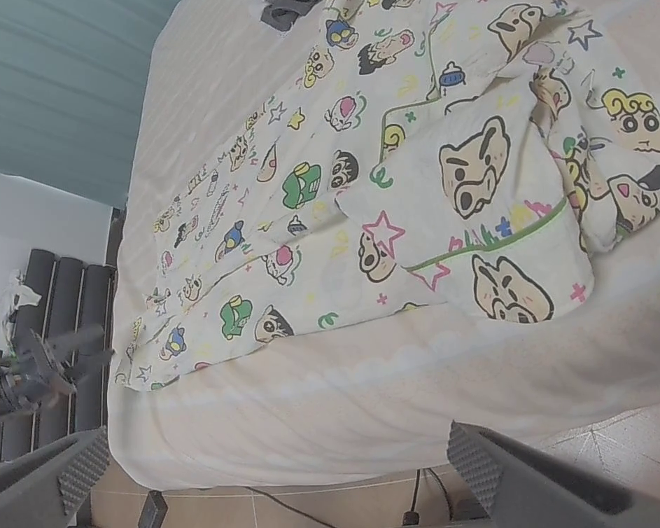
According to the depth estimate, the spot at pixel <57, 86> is 141 centimetres from the camera.
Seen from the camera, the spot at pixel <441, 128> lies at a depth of 19 centimetres.
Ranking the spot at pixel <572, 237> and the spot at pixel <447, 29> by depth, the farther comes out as the spot at pixel <447, 29>.
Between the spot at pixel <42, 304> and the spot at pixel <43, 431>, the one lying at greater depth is the spot at pixel <42, 304>.
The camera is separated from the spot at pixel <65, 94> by 146 centimetres.
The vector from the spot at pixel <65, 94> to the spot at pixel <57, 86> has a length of 6 centimetres.
